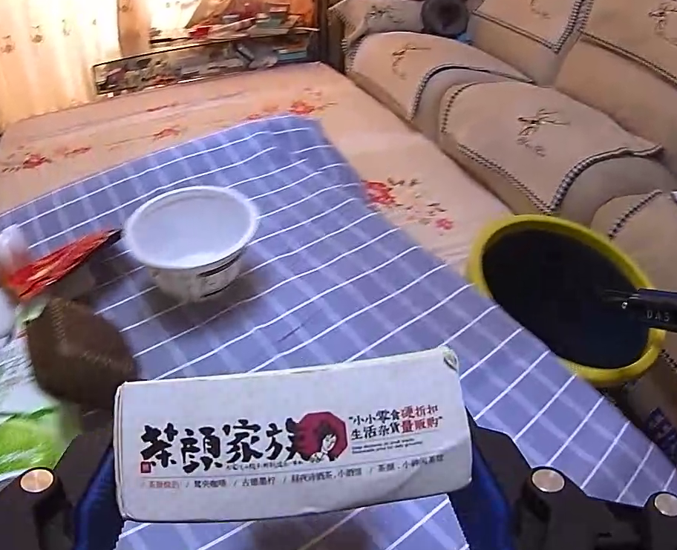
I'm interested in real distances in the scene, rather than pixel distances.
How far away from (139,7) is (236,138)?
2428mm

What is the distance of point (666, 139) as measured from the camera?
1.192 metres

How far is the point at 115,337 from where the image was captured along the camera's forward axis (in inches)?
9.73

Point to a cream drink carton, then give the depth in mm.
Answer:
[293, 443], 85 mm

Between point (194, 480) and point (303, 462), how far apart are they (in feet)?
0.071

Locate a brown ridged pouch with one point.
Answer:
(82, 350)

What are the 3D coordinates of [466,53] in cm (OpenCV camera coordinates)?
(56.0, -92.6, 171.8)

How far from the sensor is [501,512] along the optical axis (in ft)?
0.230

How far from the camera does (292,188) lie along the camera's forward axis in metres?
0.431

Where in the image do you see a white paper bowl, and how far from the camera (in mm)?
(193, 240), 311 mm

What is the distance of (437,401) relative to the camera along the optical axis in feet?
0.299

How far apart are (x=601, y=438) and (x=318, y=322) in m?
0.213

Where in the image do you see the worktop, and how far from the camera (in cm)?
[364,322], 31.4 cm

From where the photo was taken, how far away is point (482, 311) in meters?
0.330

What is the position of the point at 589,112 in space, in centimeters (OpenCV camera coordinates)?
(85.5, -53.4, 129.8)

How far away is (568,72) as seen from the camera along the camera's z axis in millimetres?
1549

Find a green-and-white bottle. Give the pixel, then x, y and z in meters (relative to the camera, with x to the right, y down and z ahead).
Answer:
(21,418), at (-0.155, 0.073, 0.179)

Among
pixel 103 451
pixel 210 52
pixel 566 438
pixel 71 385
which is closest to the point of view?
pixel 103 451

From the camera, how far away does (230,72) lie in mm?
2249

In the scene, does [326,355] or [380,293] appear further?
[380,293]

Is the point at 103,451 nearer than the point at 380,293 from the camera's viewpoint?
Yes

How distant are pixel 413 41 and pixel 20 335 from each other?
1.918 metres

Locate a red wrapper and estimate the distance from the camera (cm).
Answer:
[64,262], 28.9 cm
